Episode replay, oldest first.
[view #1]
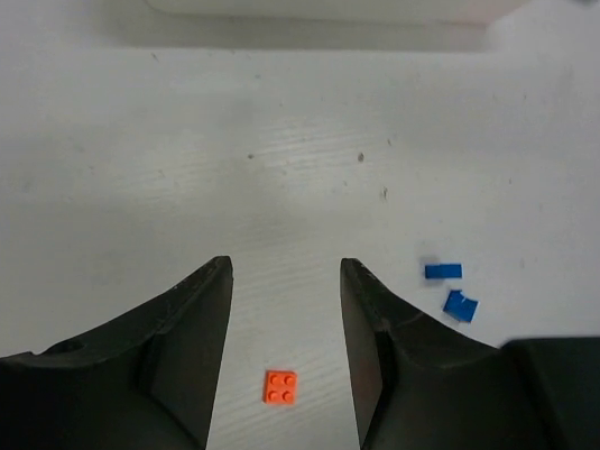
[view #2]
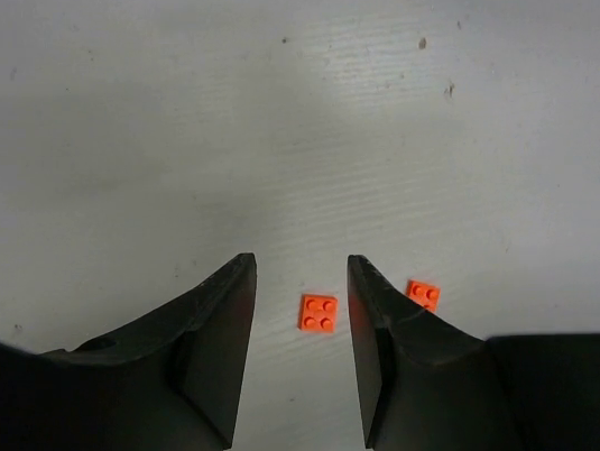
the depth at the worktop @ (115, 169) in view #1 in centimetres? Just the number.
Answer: 22.0
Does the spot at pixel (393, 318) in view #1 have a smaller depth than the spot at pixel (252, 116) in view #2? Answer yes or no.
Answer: Yes
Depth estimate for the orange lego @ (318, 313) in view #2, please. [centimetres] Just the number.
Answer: 20.4
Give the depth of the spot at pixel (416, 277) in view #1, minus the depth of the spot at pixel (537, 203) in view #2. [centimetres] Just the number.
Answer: 4.2
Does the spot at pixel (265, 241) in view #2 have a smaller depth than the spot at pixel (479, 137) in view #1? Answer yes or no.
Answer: Yes
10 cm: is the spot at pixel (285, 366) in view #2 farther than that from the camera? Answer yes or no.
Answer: Yes
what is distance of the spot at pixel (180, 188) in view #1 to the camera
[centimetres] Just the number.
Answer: 23.0
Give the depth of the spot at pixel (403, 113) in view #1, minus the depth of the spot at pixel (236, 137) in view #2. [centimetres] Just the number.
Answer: 9.5
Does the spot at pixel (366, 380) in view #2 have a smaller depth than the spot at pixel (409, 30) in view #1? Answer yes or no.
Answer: Yes
